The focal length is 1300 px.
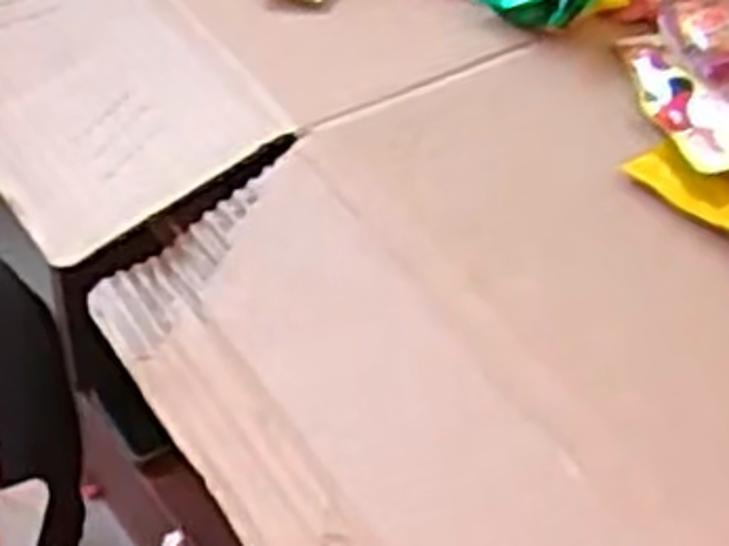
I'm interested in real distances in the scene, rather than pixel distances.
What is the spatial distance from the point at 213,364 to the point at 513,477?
125 millimetres

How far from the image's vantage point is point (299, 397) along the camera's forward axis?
0.49 meters

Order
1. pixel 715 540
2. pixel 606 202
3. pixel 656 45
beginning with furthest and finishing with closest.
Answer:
pixel 656 45 → pixel 606 202 → pixel 715 540

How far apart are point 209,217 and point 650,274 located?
178 millimetres

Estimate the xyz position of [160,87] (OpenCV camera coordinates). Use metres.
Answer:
(-0.092, -0.084, 0.587)

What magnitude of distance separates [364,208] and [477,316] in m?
0.07

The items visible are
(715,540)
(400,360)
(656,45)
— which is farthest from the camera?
(656,45)

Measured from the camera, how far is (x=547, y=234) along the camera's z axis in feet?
1.74

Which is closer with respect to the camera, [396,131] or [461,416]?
[461,416]

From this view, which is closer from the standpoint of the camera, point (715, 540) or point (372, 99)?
point (715, 540)

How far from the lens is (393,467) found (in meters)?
0.47

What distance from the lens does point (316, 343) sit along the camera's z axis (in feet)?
1.65

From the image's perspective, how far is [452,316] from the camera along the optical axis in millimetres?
499

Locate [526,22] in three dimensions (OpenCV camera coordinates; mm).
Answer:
(72, -113, 605)

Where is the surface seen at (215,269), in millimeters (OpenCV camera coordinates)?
(-61, -1, 530)

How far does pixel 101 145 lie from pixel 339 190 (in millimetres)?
114

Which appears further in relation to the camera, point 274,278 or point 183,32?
point 183,32

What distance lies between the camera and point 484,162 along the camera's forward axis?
550mm

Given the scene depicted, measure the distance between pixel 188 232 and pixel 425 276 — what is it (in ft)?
0.34

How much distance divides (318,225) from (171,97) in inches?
4.02

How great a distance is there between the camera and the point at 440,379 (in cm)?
48.4

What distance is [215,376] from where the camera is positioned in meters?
0.50

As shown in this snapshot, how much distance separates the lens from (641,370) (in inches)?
19.16
